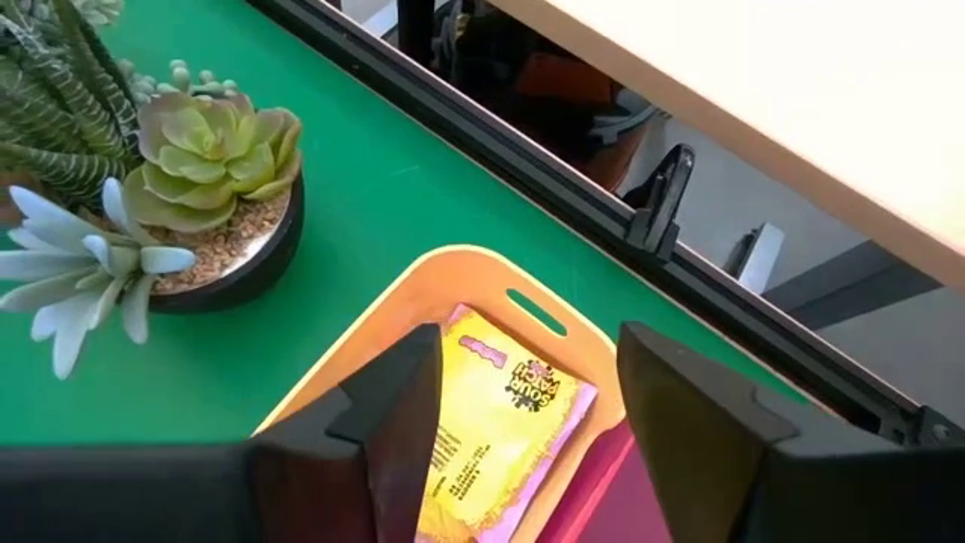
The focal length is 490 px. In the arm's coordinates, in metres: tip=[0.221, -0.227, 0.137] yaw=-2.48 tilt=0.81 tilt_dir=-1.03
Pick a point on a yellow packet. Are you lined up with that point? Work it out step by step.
Yellow packet: at (498, 430)
Where the gripper would land if lowered vertically: (475, 431)
Error right in the picture ≈ 0.011 m
Error up in the picture ≈ 0.001 m
Picture right, in the arm's axes = (cos(yaw), sin(yaw)) = (cos(-2.48), sin(-2.48)) = (-0.789, -0.614)
Picture up, in the arm's axes = (-sin(yaw), cos(yaw)) = (0.614, -0.789)
Move = error right · picture right + error up · picture up = 0.011 · (-0.789, -0.614) + 0.001 · (0.614, -0.789) = (-0.008, -0.008) m
New position = tip + move = (0.221, -0.227) + (-0.008, -0.008) = (0.213, -0.235) m
Distance to move = √((-0.008)² + (-0.008)²) = 0.011 m
Lined up (within 0.02 m)? 0.011 < 0.02, so yes
